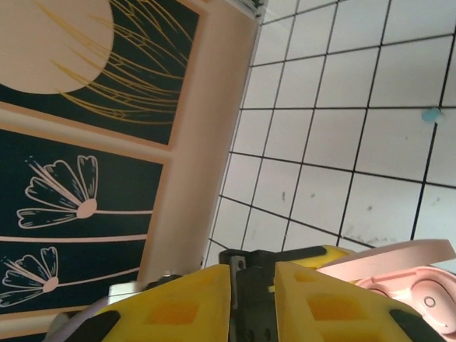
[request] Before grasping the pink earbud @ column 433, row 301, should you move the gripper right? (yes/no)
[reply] yes
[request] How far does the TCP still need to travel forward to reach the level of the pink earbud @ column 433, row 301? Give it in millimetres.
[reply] The pink earbud @ column 433, row 301 is 25 millimetres ahead.
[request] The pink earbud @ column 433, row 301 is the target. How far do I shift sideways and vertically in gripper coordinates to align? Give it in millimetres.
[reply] It's 81 millimetres right and 41 millimetres down.
